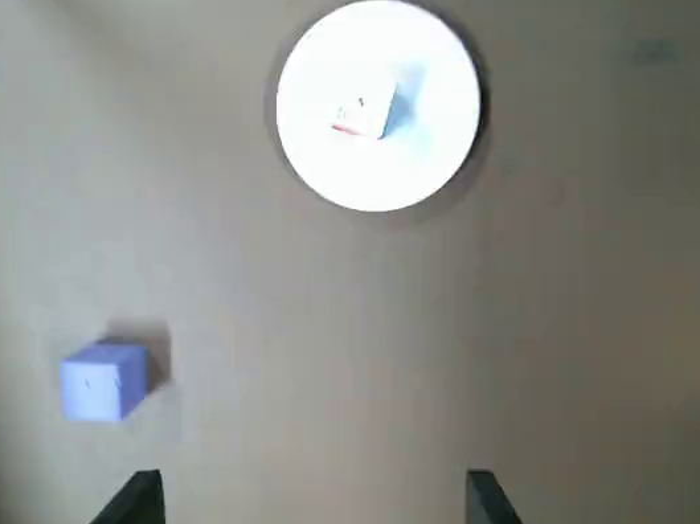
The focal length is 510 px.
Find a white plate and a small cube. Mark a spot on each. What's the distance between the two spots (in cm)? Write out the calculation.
White plate: at (445, 155), depth ≈ 47.6 cm
Small cube: at (365, 105), depth ≈ 43.7 cm
Difference across the image ≈ 8.2 cm
Depth difference = 47.6 − 43.7 = 3.9 cm
Distance = √(difference across the image² + depth difference²) = √(8.2² + 3.9²) = 9.1 cm
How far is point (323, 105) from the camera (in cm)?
47.4
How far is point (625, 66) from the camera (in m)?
0.46
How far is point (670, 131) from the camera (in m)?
0.47
